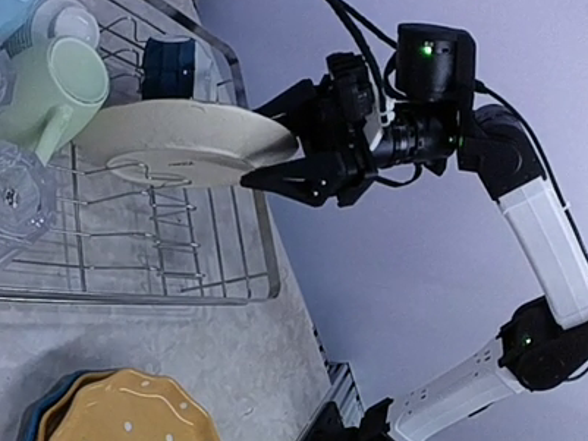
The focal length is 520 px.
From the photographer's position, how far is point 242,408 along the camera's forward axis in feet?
1.990

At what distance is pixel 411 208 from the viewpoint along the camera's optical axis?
2.719ft

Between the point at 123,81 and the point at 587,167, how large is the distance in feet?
2.190

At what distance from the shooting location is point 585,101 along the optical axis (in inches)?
27.29

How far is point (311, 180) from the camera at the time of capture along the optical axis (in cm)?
41.2

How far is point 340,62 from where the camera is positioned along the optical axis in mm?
353

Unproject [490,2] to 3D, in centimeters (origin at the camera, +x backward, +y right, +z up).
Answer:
(-71.4, 30.8, 33.4)

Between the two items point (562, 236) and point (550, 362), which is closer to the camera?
point (562, 236)

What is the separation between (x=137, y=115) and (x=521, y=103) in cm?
60.1

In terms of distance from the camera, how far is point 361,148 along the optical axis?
0.405 meters

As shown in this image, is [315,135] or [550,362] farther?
[550,362]

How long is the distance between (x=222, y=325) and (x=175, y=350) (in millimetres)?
100

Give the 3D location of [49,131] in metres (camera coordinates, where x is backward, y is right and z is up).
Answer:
(-0.315, -0.162, 0.062)

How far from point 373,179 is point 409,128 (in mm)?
58

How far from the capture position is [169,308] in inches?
21.17

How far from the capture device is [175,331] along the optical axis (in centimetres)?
53.6

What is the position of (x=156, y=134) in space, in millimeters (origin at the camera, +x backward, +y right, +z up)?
(-373, -101, 65)

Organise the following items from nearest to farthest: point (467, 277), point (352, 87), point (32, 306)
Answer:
point (352, 87), point (32, 306), point (467, 277)

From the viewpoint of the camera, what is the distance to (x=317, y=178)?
41.1 centimetres

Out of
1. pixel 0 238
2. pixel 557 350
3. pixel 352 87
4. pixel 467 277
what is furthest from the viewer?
pixel 467 277

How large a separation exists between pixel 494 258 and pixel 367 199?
0.231 meters

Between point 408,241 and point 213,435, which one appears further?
point 408,241

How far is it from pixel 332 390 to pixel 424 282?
9.43 inches
